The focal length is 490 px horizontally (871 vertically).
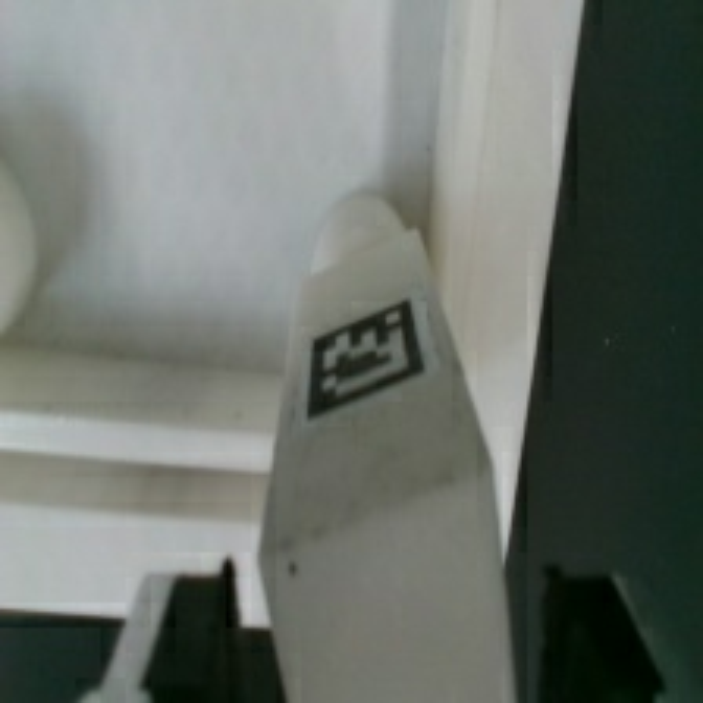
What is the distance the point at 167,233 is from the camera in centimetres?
15.2

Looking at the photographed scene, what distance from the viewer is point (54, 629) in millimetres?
185

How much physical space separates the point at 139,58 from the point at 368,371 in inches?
3.82

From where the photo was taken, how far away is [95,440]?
0.142 meters

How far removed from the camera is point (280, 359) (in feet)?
0.535

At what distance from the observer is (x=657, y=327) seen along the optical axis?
0.170 m

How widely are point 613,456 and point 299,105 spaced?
0.428 feet

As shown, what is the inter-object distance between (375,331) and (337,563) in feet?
0.118

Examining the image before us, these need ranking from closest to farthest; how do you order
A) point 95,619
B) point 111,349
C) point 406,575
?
point 406,575 → point 111,349 → point 95,619

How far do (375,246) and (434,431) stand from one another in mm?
59

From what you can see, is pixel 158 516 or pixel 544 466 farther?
pixel 544 466

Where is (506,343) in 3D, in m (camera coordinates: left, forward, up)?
(-0.042, 0.137, 0.000)

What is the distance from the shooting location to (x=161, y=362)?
161 mm

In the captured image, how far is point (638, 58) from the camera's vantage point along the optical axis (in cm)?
15.0

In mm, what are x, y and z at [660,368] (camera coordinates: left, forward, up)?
(-106, 173, -4)

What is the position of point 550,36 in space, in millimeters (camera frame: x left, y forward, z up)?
(-47, 121, 42)

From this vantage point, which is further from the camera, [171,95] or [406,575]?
[171,95]

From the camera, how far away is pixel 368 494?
0.066 metres

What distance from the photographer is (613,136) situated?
155mm

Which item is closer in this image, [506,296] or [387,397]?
[387,397]

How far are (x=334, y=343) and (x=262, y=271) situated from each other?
0.216ft

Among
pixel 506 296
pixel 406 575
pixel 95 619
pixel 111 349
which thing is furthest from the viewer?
pixel 95 619
